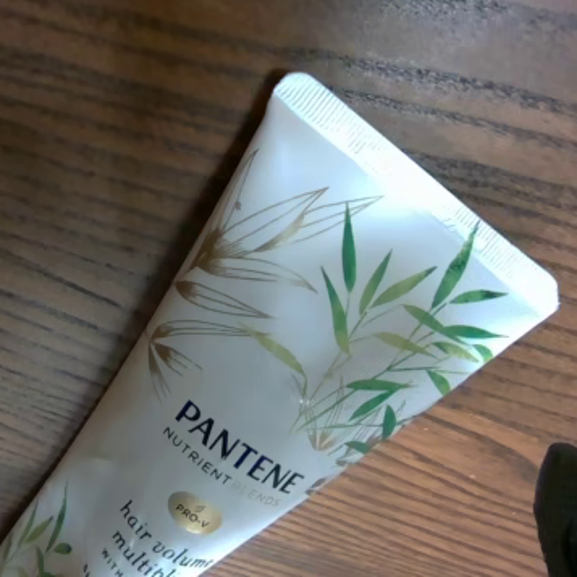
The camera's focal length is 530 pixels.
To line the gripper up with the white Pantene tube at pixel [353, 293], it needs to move 0.022 m right.
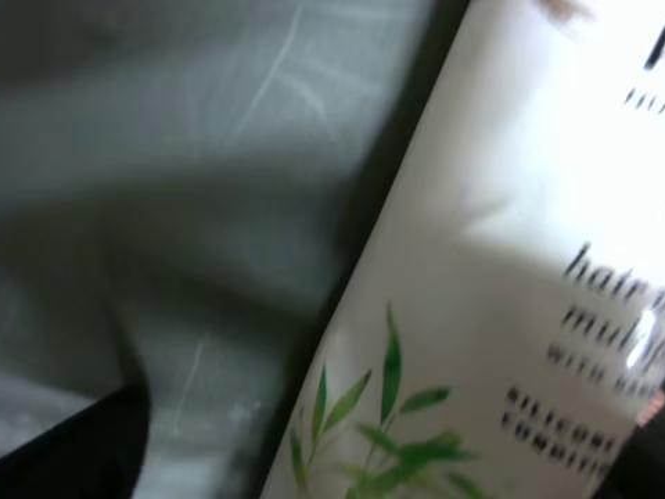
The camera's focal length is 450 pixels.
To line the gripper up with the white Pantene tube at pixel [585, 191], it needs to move 0.032 m right.
